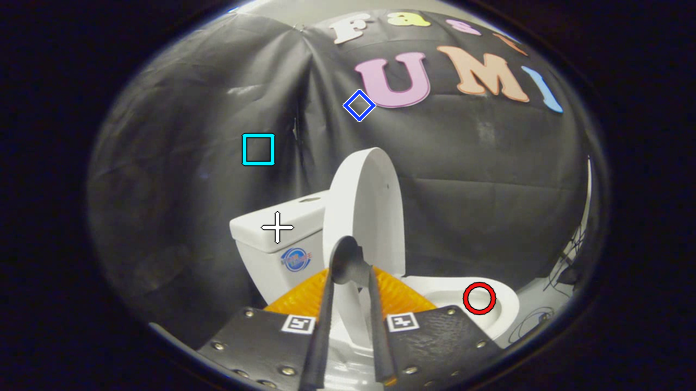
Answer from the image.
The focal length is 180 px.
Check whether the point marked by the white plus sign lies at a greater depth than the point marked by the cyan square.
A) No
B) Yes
A
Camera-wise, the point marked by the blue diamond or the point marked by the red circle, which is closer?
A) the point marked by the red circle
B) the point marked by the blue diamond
A
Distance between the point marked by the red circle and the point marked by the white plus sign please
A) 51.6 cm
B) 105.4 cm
A
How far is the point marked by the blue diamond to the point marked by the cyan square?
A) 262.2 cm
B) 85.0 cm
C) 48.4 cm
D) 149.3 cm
C
